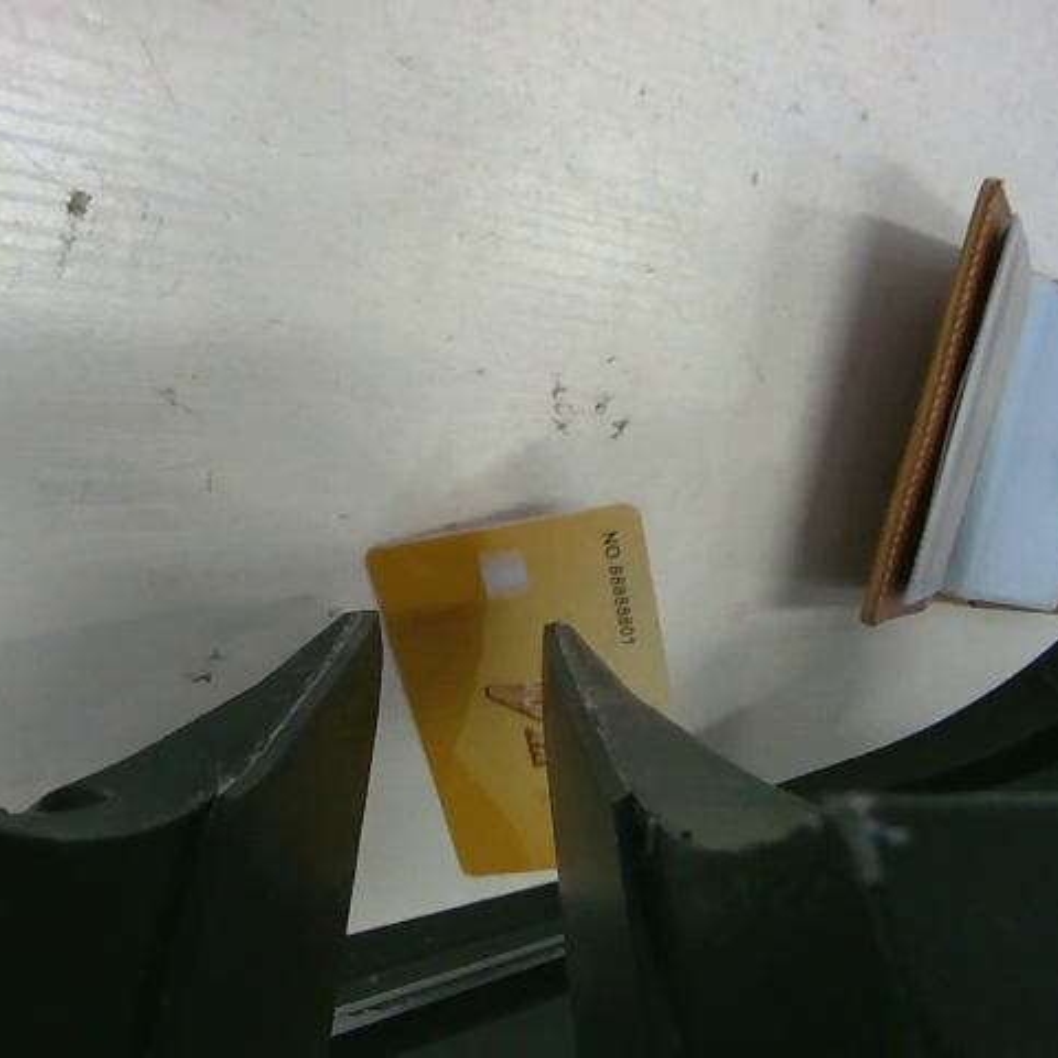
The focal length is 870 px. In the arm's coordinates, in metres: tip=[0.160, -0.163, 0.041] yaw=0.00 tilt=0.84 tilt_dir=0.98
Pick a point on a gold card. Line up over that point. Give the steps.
Gold card: pixel (470, 600)
Going straight down, the gripper lands at: (399, 604)
Gap right in the picture ≈ 0.013 m
Gap up in the picture ≈ 0.001 m
Picture right, in the arm's axes = (cos(yaw), sin(yaw)) = (cos(0.00), sin(0.00)) = (1.000, 0.000)
Picture up, in the arm's axes = (-sin(yaw), cos(yaw)) = (0.000, 1.000)
Move = gap right × picture right + gap up × picture up = 0.013 × (1.000, 0.000) + 0.001 × (0.000, 1.000) = (0.013, 0.001) m
New position = tip + move = (0.160, -0.163) + (0.013, 0.001) = (0.173, -0.162) m
Distance to move = √(0.013² + 0.001²) = 0.013 m
Lined up to begin with (within 0.02 m)? 0.013 < 0.02, so yes
